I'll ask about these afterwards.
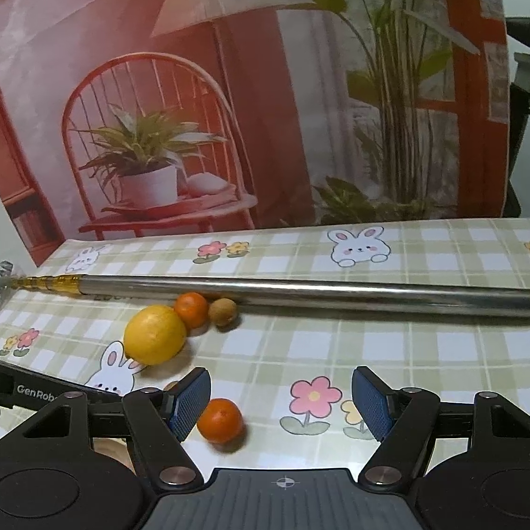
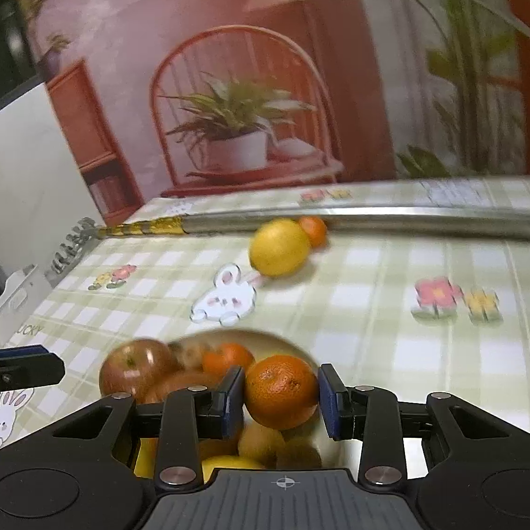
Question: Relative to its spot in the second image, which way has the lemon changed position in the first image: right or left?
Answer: Left.

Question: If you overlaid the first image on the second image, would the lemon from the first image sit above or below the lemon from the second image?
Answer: Below.

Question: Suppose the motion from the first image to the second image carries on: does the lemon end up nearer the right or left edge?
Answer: Right.

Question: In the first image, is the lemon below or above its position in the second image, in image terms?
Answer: Below.

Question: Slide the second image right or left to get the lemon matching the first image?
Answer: Left.

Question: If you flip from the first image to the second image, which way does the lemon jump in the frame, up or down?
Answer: Up.

